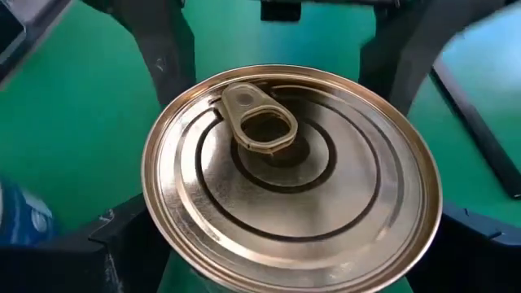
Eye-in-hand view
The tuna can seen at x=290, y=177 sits 1.2in from the gripper's fingertips.
